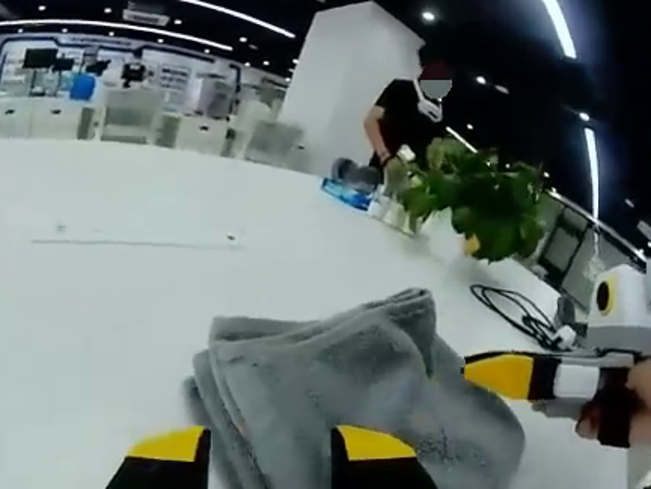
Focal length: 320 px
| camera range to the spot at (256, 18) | 165.3 inches |
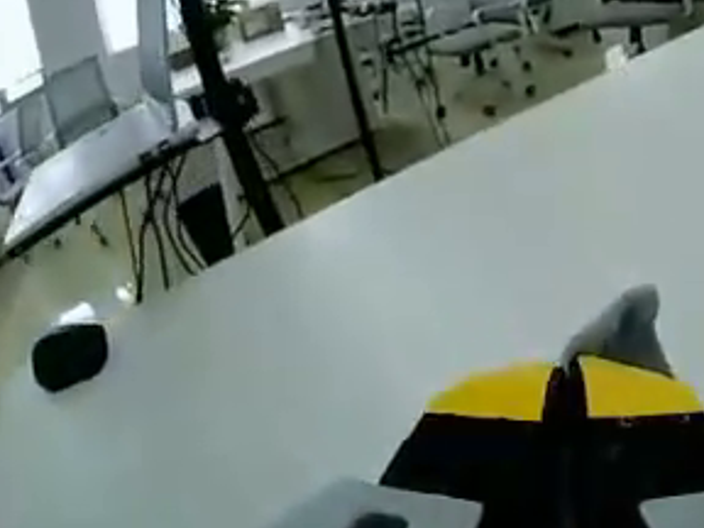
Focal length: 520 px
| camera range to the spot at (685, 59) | 22.8 inches |
